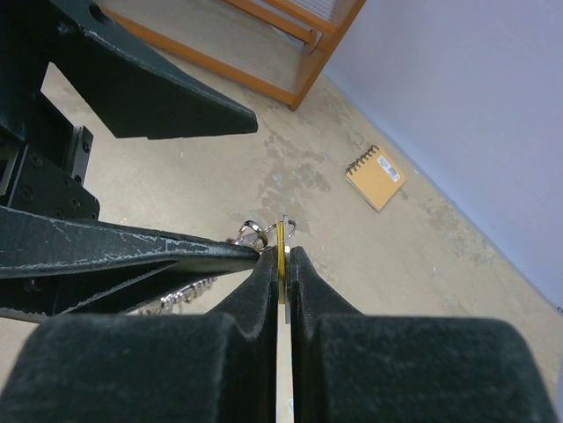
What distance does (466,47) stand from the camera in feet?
1.675

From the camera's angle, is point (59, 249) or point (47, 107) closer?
point (59, 249)

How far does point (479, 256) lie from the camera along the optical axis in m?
0.622

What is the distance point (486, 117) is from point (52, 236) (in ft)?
2.031

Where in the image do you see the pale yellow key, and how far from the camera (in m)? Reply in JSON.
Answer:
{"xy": [281, 236], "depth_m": 0.133}

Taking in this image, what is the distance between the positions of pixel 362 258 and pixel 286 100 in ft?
0.915

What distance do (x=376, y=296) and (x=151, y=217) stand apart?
0.328m

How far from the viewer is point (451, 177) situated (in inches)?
25.54

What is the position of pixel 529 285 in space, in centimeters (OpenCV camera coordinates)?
(45.7, 13.2, 64.6)

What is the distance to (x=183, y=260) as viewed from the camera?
128 mm

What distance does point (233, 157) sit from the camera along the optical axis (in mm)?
499

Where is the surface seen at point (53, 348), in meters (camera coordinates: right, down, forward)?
(-0.022, 0.012, 0.032)

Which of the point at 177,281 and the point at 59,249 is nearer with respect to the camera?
the point at 59,249

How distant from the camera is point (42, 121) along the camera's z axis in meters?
0.148

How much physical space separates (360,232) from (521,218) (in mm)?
318

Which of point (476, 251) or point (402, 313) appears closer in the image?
point (402, 313)

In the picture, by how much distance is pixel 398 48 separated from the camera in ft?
1.870

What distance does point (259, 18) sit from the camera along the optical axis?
63.2 cm
